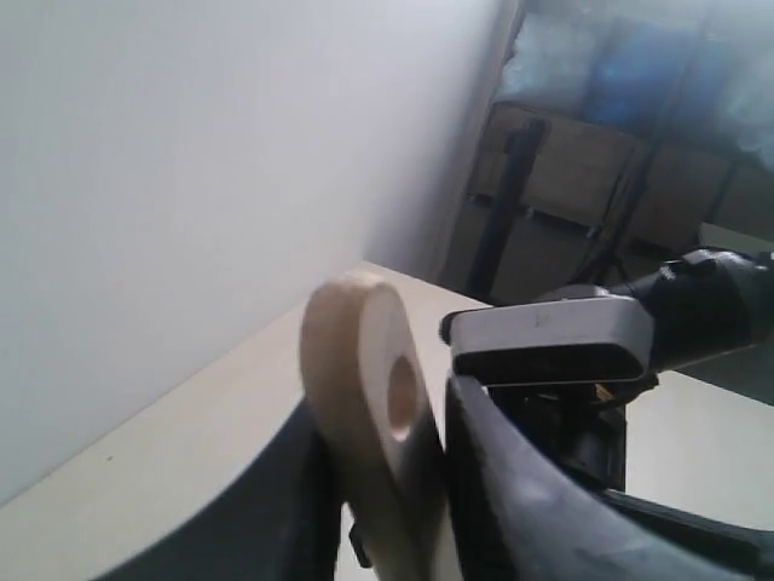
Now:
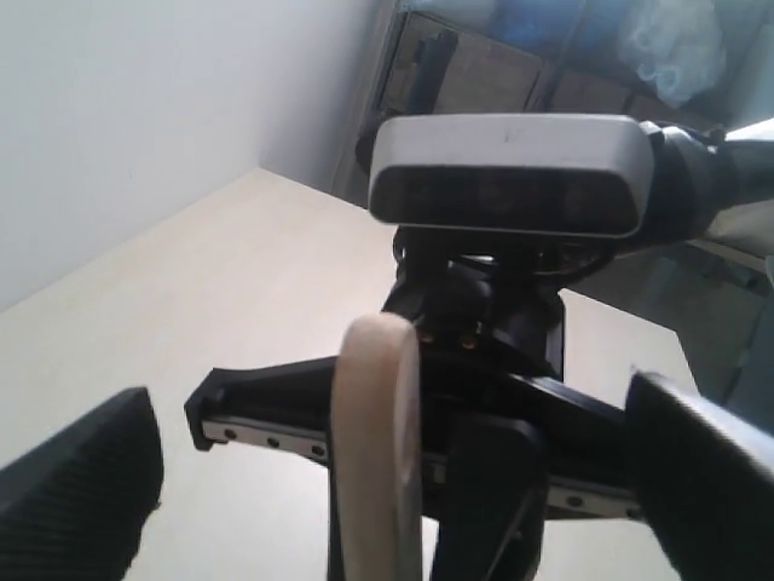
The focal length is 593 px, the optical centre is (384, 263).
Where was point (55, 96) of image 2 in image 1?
[219, 214]
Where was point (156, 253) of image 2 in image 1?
[285, 339]
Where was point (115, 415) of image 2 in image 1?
on the gripper
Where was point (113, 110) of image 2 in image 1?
[258, 221]
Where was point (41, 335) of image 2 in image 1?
[199, 411]
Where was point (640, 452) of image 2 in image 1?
on the gripper
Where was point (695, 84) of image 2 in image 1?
out of view
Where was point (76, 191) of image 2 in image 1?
[228, 288]
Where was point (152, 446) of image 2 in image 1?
on the gripper
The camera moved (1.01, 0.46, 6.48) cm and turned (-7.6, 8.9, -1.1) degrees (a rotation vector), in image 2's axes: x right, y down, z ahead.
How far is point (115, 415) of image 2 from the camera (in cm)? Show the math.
In image 1: it moves with the camera, so can't triangulate
Depth by eye ≈ 10.1 cm
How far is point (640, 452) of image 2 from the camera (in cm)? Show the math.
In image 1: it moves with the camera, so can't triangulate
Depth by eye ≈ 11.0 cm
